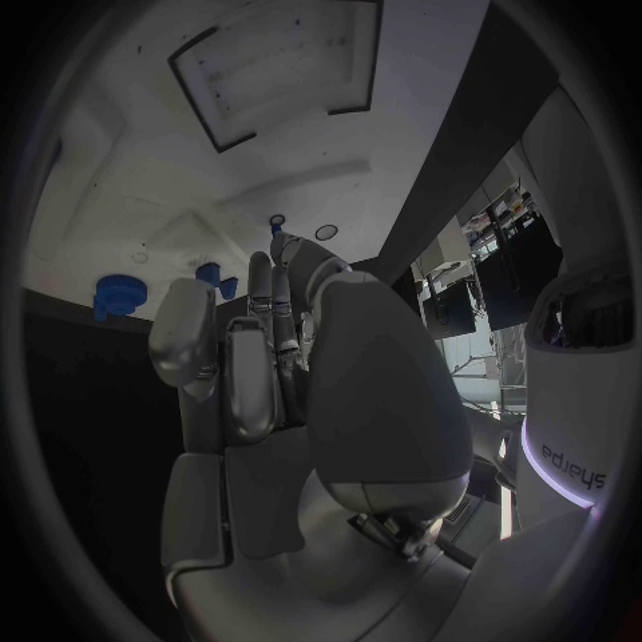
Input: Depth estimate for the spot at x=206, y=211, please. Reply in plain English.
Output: Measured from the camera, the spot at x=206, y=211 is 0.104 m away.
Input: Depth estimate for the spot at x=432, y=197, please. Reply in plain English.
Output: Measured from the camera, the spot at x=432, y=197 is 0.152 m away.
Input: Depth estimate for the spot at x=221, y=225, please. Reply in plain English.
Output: Measured from the camera, the spot at x=221, y=225 is 0.118 m away.
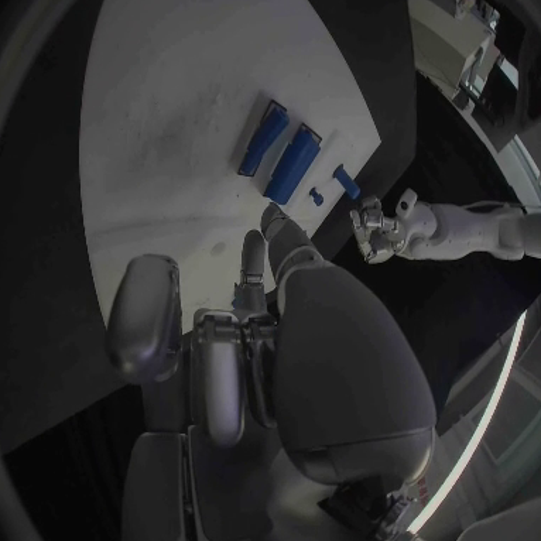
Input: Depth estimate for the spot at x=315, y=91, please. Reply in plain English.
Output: Measured from the camera, the spot at x=315, y=91 is 0.151 m away.
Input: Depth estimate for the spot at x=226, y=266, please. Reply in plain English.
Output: Measured from the camera, the spot at x=226, y=266 is 0.261 m away.
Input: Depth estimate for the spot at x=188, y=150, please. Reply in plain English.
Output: Measured from the camera, the spot at x=188, y=150 is 0.125 m away.
